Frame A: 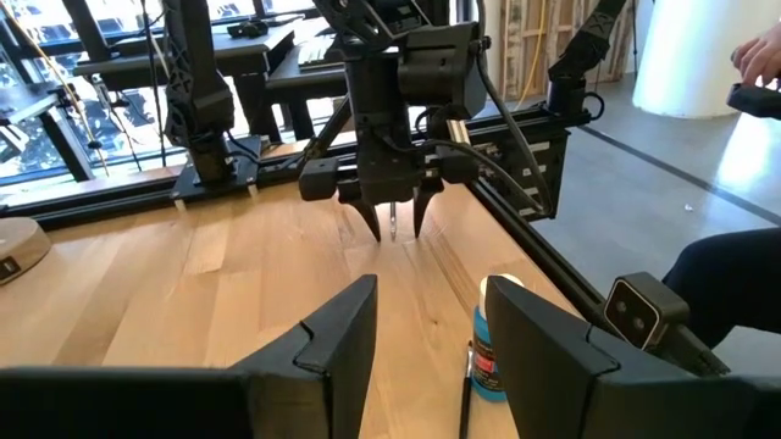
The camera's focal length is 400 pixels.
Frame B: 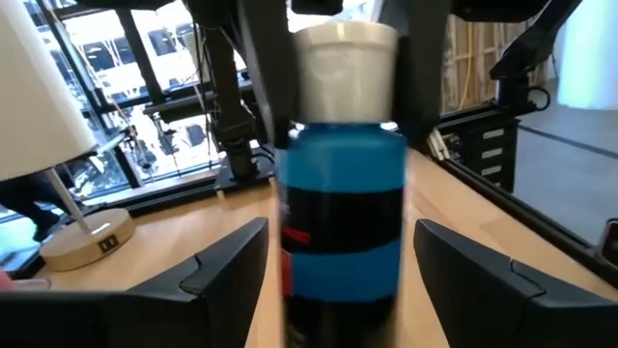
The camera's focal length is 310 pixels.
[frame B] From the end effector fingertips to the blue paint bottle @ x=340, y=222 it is 0.038 m.
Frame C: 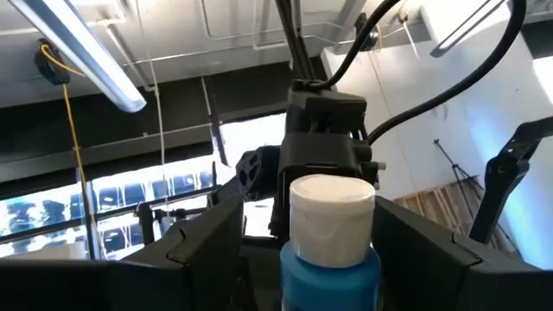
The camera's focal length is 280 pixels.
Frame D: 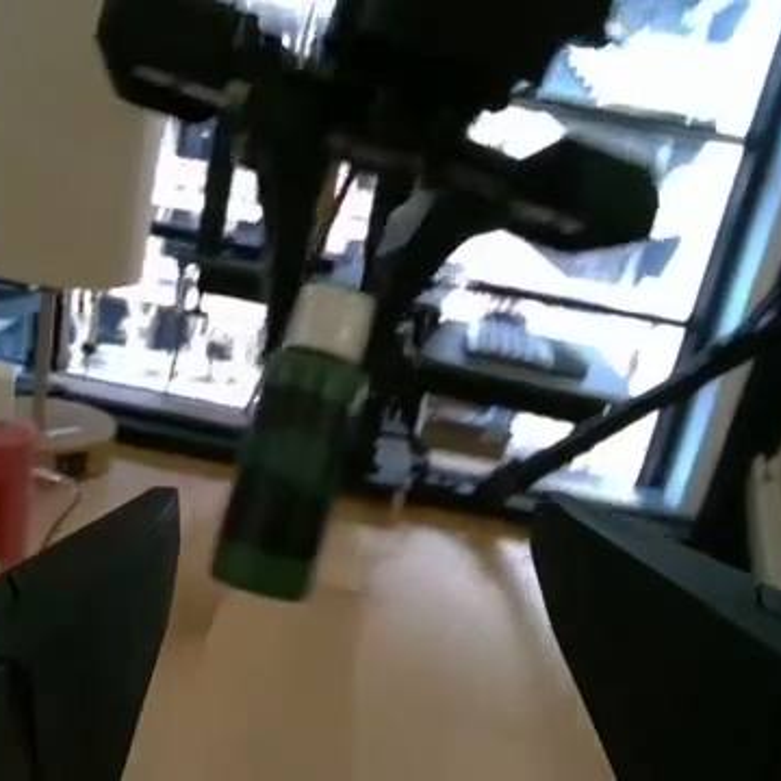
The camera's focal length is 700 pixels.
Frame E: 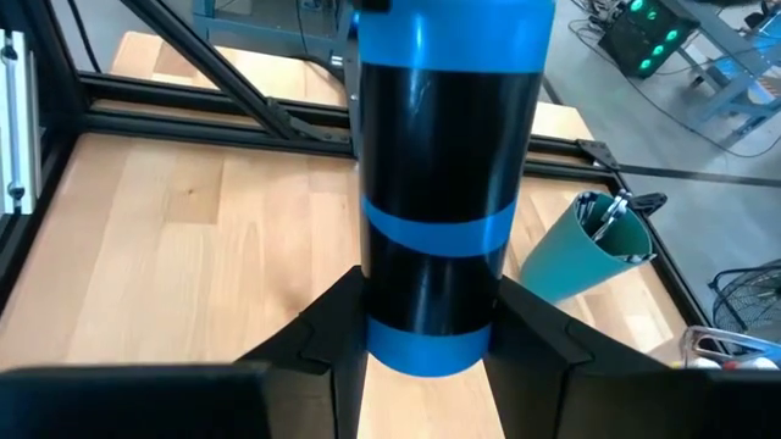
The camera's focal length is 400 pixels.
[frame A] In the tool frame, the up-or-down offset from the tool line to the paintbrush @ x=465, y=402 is 0.165 m down.
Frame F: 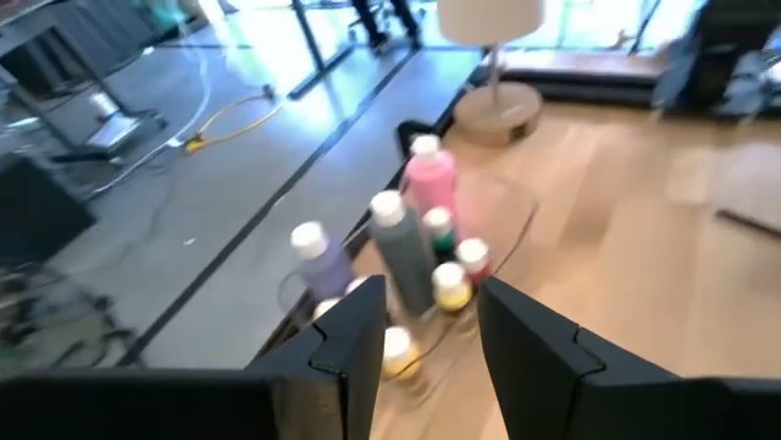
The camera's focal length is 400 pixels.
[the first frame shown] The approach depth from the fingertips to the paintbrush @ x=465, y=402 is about 0.128 m.
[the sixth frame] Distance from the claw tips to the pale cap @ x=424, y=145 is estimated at 0.316 m.
